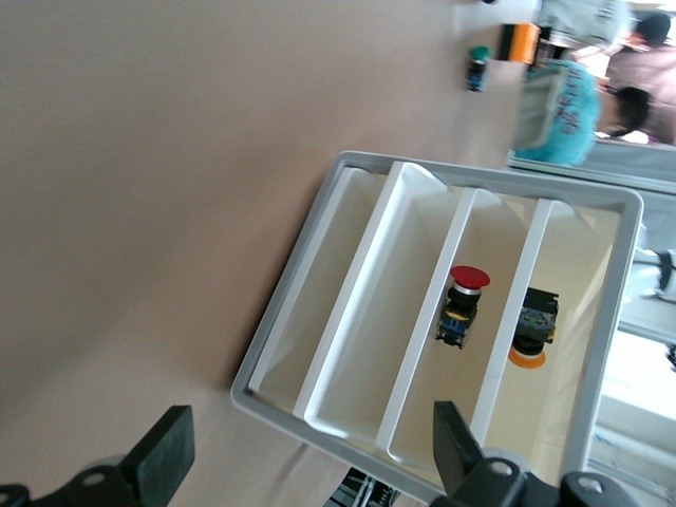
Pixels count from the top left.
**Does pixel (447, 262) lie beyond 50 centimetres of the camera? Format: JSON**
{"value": false}

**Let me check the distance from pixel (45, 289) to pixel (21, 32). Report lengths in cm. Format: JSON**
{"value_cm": 12.9}

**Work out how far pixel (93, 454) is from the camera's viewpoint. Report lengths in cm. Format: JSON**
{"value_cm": 28.2}

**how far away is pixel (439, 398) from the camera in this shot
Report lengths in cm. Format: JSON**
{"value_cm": 39.7}

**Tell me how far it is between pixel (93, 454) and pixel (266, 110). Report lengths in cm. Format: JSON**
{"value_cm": 28.9}

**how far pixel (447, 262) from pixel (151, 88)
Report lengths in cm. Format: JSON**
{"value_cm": 26.4}

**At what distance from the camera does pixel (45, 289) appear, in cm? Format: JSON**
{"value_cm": 22.7}

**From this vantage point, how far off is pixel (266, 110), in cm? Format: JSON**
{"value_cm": 34.2}

